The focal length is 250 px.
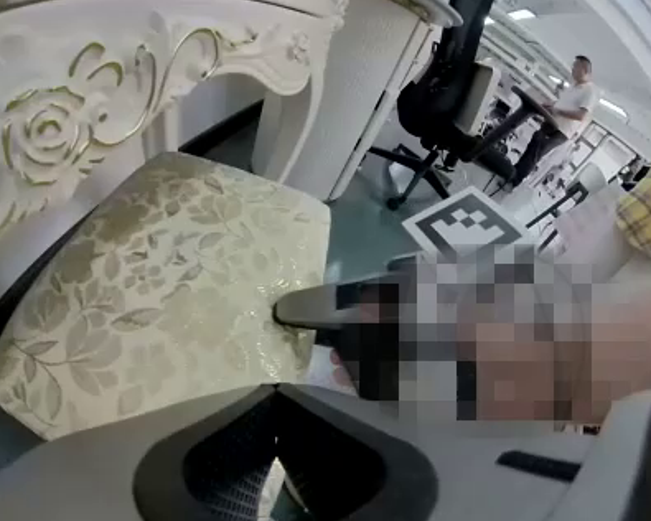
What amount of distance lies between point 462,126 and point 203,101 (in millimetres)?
960

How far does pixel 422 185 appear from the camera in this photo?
4.885ft

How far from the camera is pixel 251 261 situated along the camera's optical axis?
221 mm

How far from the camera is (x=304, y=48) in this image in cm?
22.0

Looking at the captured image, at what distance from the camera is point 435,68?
0.892 metres

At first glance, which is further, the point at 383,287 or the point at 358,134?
the point at 358,134

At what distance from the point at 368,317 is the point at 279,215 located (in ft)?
0.501

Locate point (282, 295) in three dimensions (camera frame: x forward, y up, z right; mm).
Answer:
(217, -32, -37)

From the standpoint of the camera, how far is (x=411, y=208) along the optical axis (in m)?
1.283

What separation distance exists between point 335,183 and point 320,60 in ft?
1.852

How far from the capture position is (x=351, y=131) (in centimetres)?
74.0

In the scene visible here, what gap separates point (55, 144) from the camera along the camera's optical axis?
56 mm

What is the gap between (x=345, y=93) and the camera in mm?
628

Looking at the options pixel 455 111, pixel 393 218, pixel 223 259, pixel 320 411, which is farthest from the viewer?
pixel 393 218

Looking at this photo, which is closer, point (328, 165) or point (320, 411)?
point (320, 411)

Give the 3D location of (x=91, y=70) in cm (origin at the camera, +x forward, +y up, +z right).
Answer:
(6.0, 8.2, -9.1)

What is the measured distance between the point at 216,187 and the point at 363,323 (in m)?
0.207
